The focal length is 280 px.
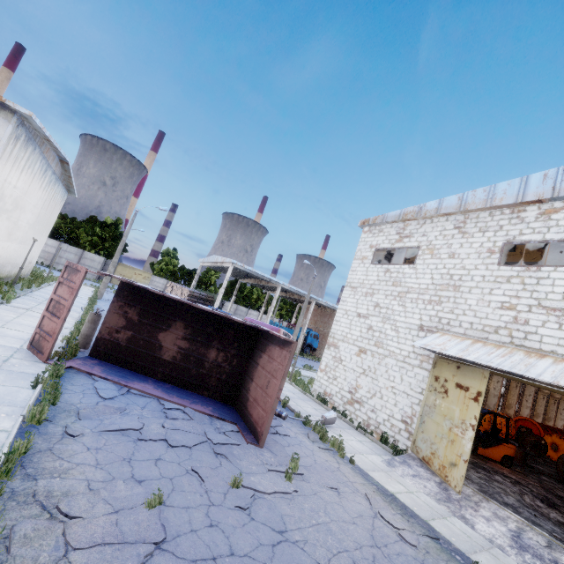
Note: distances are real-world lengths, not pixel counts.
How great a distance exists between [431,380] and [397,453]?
125 inches

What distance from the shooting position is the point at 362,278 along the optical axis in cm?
1675

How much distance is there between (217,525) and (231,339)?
607 cm

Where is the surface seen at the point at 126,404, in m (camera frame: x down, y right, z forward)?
(3.39, -4.29, 7.78)

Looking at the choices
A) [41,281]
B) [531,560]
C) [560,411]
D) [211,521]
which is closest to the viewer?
[211,521]

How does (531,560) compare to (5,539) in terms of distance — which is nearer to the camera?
(5,539)

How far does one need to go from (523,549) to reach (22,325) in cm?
1770

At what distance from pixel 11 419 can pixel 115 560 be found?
12.6 feet

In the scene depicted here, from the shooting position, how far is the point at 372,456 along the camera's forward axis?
10367mm

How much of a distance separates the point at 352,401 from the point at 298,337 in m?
27.3

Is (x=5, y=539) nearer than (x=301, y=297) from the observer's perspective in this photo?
Yes

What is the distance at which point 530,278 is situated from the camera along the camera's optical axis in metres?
10.2

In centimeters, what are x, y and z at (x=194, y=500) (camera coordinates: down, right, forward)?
(397, -159, 511)

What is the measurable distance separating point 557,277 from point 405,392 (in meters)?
6.93

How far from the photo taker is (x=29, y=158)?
47.5 ft

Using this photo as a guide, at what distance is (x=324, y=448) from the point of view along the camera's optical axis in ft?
30.8

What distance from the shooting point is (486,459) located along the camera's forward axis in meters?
14.4

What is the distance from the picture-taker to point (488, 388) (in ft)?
92.8

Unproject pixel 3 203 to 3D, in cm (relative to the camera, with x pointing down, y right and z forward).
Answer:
(-385, -1360, 1375)

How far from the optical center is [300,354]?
39.1 m

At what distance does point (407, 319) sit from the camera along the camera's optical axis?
44.2ft

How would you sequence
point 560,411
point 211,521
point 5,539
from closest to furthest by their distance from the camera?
1. point 5,539
2. point 211,521
3. point 560,411

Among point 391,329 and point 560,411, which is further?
point 560,411
